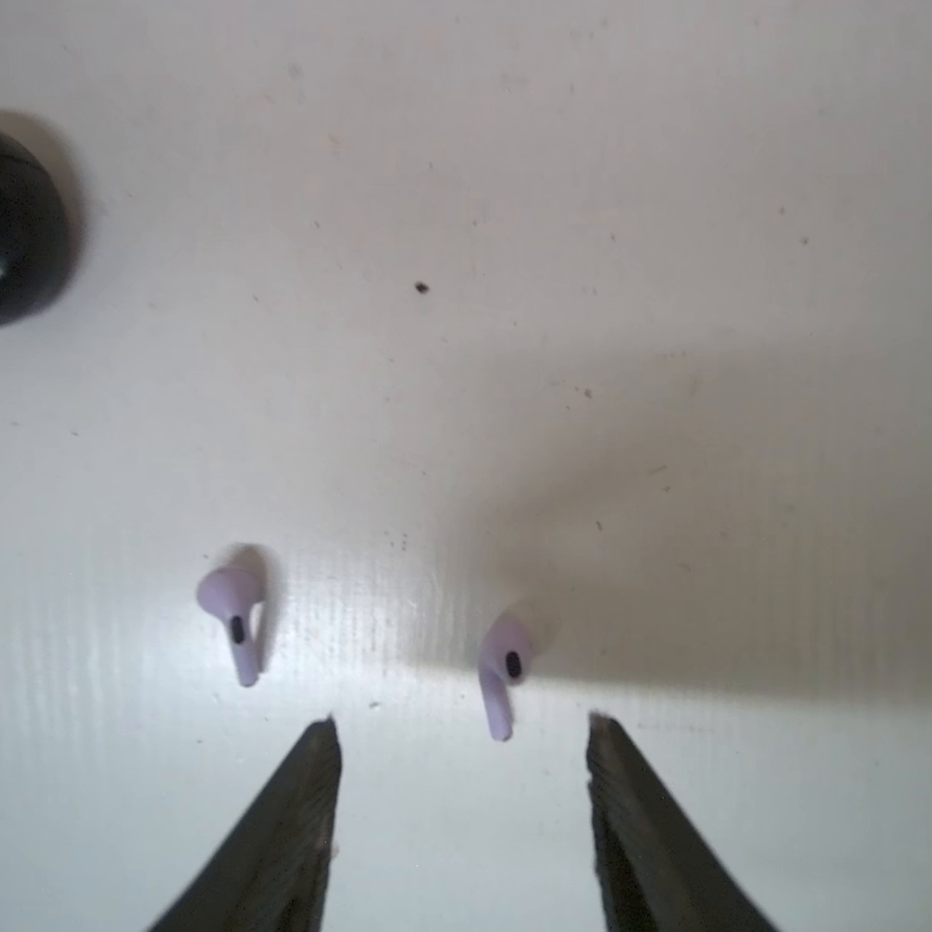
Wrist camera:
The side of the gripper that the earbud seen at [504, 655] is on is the right.
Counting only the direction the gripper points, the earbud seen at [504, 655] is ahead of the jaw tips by 4 centimetres.
